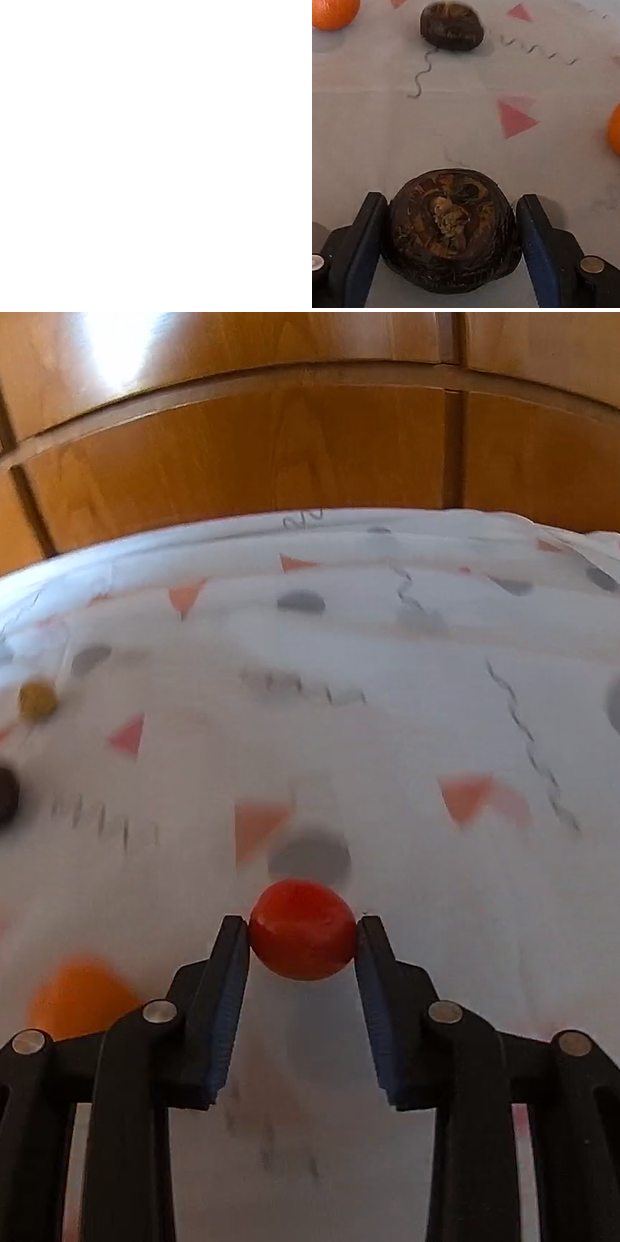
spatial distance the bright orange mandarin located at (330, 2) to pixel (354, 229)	14 centimetres
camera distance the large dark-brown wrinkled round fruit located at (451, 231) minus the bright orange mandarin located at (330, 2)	-7 centimetres
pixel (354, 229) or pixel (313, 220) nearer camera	Pixel (354, 229)
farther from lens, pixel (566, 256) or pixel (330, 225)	Pixel (330, 225)
